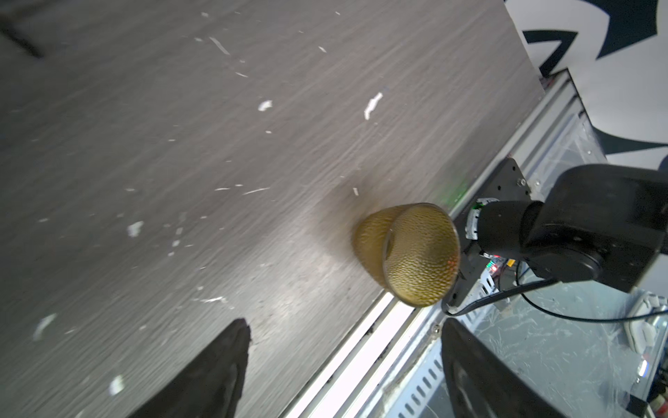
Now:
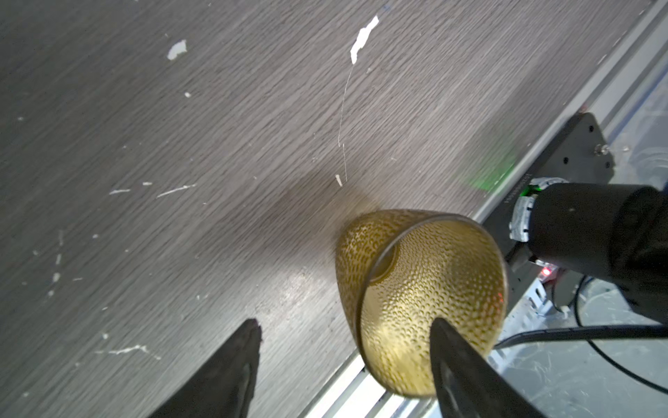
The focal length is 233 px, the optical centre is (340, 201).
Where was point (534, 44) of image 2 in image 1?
[475, 114]
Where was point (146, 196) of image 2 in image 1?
[238, 193]
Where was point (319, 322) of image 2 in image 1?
[339, 291]
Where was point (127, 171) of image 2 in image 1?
[228, 176]
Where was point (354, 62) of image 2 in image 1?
[367, 118]
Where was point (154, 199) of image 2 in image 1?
[242, 196]
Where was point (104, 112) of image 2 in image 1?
[219, 139]
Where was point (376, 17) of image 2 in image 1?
[380, 93]
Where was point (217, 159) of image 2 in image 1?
[282, 172]
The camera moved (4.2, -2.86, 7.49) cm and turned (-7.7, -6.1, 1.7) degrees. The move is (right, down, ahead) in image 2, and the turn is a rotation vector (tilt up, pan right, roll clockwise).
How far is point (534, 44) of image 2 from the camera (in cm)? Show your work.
In image 1: (475, 114)
Lens distortion: small, but non-square pixels can throw off triangulation
Depth ≈ 19.9 cm
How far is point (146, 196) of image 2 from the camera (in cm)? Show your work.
In image 1: (238, 193)
Lens distortion: small
With the camera's turn undone = (238, 193) rotated by (7.7, 6.1, -1.7) degrees = (265, 165)
Parallax in x = 265 - 146 = 119 px
Pixels from centre = 265 - 340 = -75 px
Depth = (focal length · move right - pixels from centre · move ahead) / parallax = (233 · 4.2 - (-75) · 7.49) / 119 = (978.6 - (-561.75)) / 119 = 1540.35 / 119 = 12.9 cm
